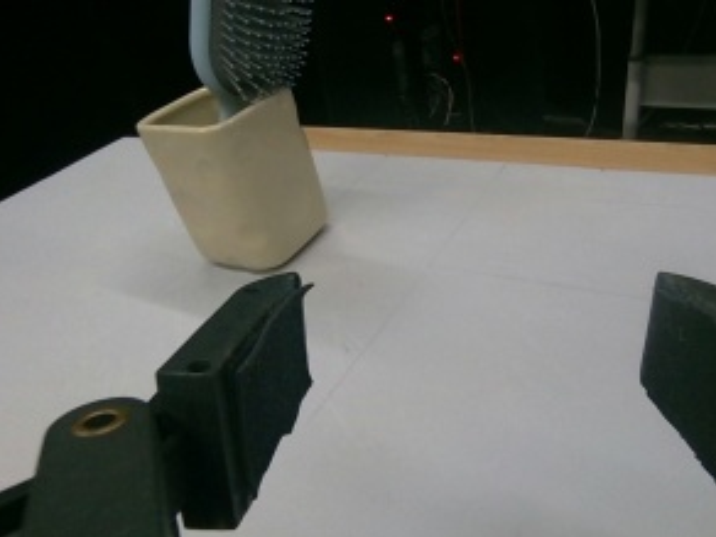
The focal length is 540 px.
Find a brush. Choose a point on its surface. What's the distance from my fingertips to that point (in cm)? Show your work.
Where the fingertips would meet: pixel (475, 325), depth ≈ 11.2 cm
Brush: pixel (248, 33), depth ≈ 30.5 cm
Forward = object depth − fingertip depth = 30.5 − 11.2 = 19.3 cm
Right of the fingertips ≈ -11.5 cm
Down from the fingertips ≈ -15.7 cm
Total distance = √(forward² + right² + down²) = √(19.3² + (-11.5)² + (-15.7)²) = 27.4 cm
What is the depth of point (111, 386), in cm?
30.6
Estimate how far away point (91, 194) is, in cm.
53.8
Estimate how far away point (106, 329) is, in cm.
35.0
